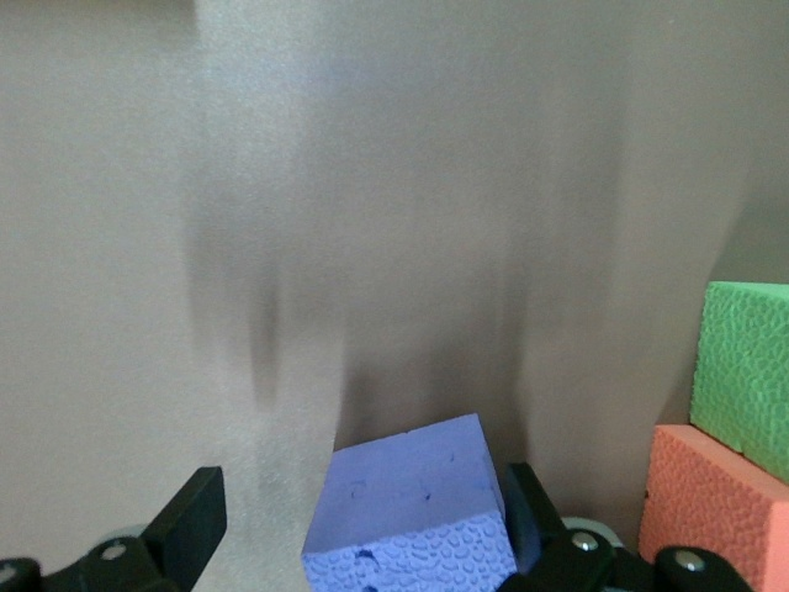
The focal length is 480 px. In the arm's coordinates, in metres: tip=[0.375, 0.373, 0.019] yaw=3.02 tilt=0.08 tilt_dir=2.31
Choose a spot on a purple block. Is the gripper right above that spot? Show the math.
Purple block: at (409, 517)
Spot straight below the gripper: (366, 471)
Error right in the picture ≈ 0.013 m
Error up in the picture ≈ 0.003 m
Picture right, in the arm's axes = (cos(yaw), sin(yaw)) = (cos(3.02), sin(3.02)) = (-0.993, 0.121)
Picture up, in the arm's axes = (-sin(yaw), cos(yaw)) = (-0.121, -0.993)
Move = error right × picture right + error up × picture up = 0.013 × (-0.993, 0.121) + 0.003 × (-0.121, -0.993) = (-0.013, -0.001) m
Goal = tip + move = (0.375, 0.373) + (-0.013, -0.001) = (0.362, 0.372) m
Distance to move = √((-0.013)² + (-0.001)²) = 0.013 m
Lined up (within 0.02 m)? 0.013 < 0.02, so yes
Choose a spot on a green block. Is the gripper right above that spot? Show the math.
Green block: at (741, 382)
Spot straight below the gripper: (366, 471)
Error right in the picture ≈ 0.137 m
Error up in the picture ≈ 0.027 m
Picture right, in the arm's axes = (cos(yaw), sin(yaw)) = (cos(3.02), sin(3.02)) = (-0.993, 0.121)
Picture up, in the arm's axes = (-sin(yaw), cos(yaw)) = (-0.121, -0.993)
Move = error right × picture right + error up × picture up = 0.137 × (-0.993, 0.121) + 0.027 × (-0.121, -0.993) = (-0.139, -0.010) m
Goal = tip + move = (0.375, 0.373) + (-0.139, -0.010) = (0.236, 0.363) m
Distance to move = √((-0.139)² + (-0.010)²) = 0.139 m
Lined up (within 0.02 m)? 0.139 ≥ 0.02, so no
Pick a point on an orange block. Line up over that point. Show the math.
Orange block: at (710, 500)
Spot straight below the gripper: (366, 471)
Error right in the picture ≈ 0.121 m
Error up in the picture ≈ -0.012 m
Picture right, in the arm's axes = (cos(yaw), sin(yaw)) = (cos(3.02), sin(3.02)) = (-0.993, 0.121)
Picture up, in the arm's axes = (-sin(yaw), cos(yaw)) = (-0.121, -0.993)
Move = error right × picture right + error up × picture up = 0.121 × (-0.993, 0.121) + (-0.012) × (-0.121, -0.993) = (-0.119, 0.027) m
Goal = tip + move = (0.375, 0.373) + (-0.119, 0.027) = (0.256, 0.400) m
Distance to move = √((-0.119)² + 0.027²) = 0.122 m
Lined up already (within 0.02 m)? 0.122 ≥ 0.02, so no
